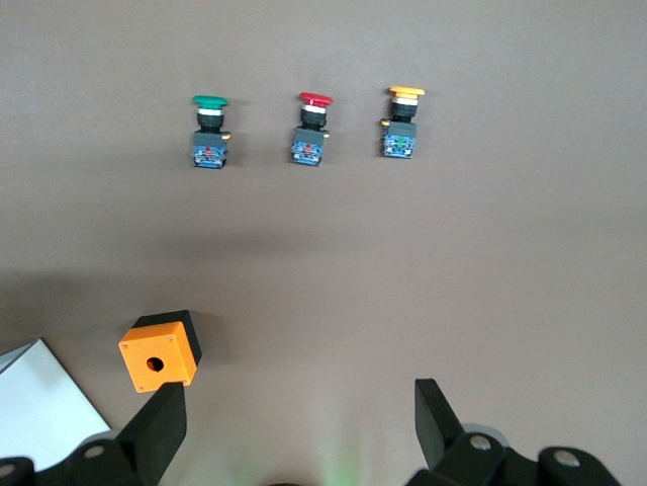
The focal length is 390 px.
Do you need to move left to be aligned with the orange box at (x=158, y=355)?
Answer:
yes
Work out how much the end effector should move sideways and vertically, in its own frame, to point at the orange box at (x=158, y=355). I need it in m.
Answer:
0.196 m to the left and 0.116 m down
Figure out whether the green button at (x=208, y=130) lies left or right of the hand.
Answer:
left
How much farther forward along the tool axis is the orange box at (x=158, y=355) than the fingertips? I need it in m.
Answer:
around 0.313 m
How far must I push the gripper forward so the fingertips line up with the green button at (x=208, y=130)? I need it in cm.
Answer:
around 29.8 cm
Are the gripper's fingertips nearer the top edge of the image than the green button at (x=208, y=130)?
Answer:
no
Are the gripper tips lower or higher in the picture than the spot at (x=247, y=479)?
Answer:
higher
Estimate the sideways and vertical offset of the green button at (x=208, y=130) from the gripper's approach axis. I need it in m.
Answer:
0.119 m to the left and 0.156 m up
